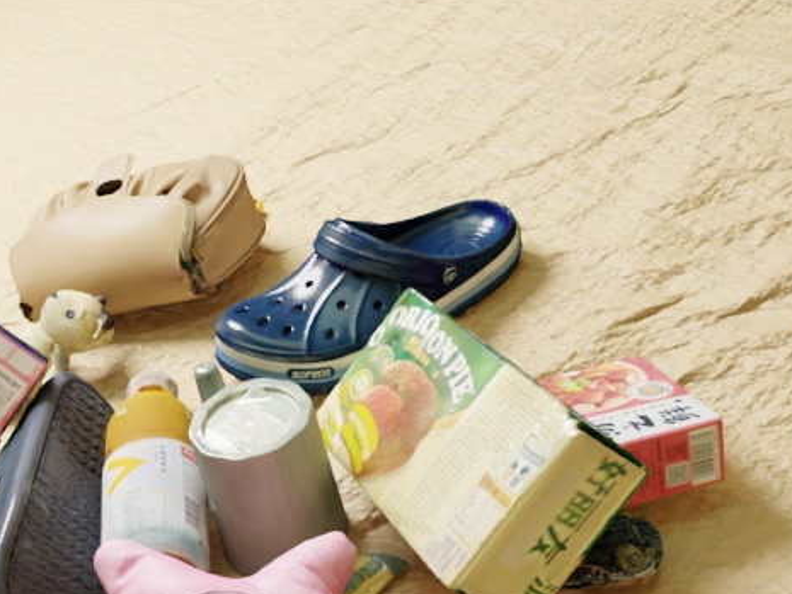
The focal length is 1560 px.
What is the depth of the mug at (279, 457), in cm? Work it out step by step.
Endpoints: (203, 363), (266, 565)
True span ≈ 13.6 cm
Span in pixels = √((266 - 203)² + (565 - 363)²) = 212 px
Depth = focal length · true span / span in pixels = 1560 · 13.6 / 212 = 100.1 cm
